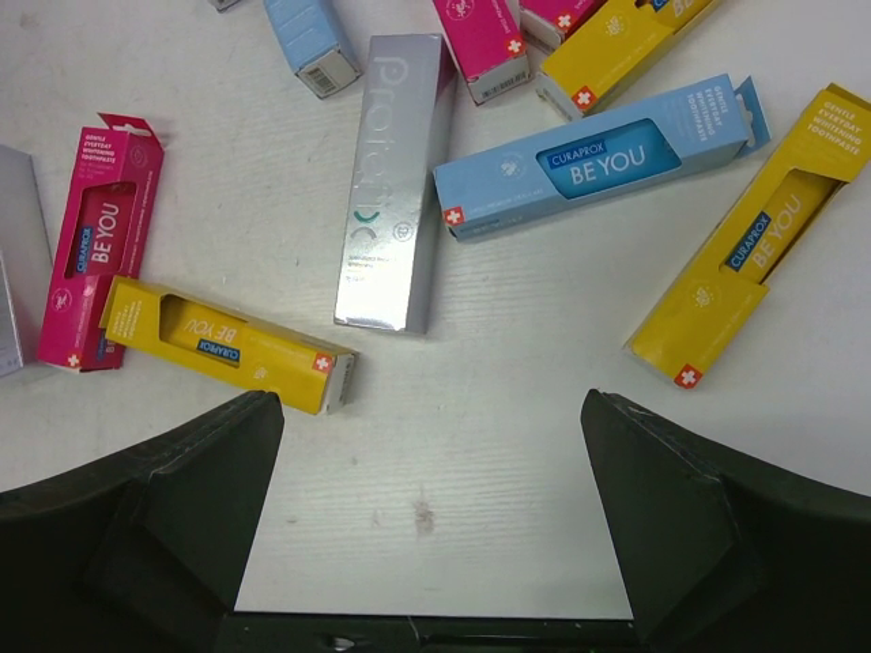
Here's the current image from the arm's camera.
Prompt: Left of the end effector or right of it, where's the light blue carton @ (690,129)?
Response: Right.

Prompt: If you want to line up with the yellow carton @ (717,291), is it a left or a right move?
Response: Right.

